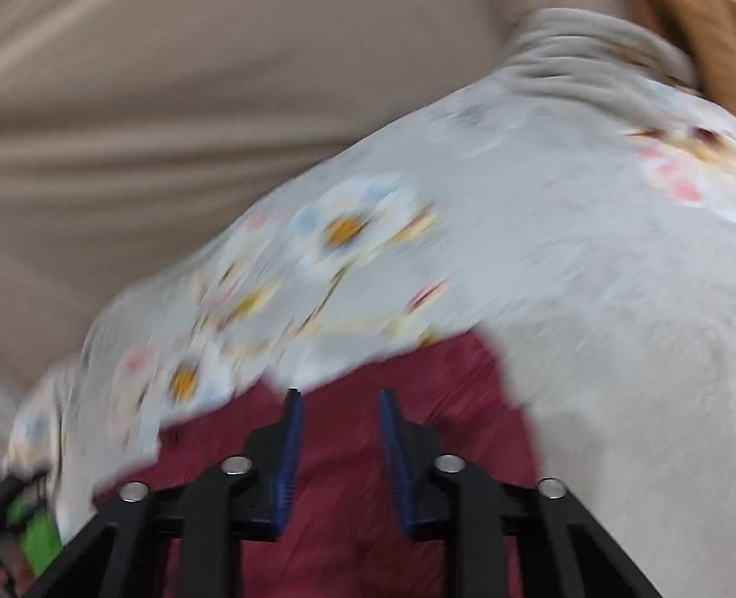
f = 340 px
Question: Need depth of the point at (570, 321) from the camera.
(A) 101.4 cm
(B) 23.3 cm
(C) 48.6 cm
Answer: (B) 23.3 cm

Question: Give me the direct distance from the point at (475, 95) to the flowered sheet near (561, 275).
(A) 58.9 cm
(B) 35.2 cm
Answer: (B) 35.2 cm

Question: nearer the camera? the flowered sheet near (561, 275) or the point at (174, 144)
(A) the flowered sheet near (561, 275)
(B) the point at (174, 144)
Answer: (A) the flowered sheet near (561, 275)

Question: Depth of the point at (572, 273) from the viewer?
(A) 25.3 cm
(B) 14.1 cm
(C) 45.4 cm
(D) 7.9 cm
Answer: (A) 25.3 cm

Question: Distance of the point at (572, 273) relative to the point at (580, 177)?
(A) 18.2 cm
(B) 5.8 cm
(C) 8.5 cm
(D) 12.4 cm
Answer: (D) 12.4 cm

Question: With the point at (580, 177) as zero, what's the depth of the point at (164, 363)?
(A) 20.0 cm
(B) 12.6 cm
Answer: (A) 20.0 cm

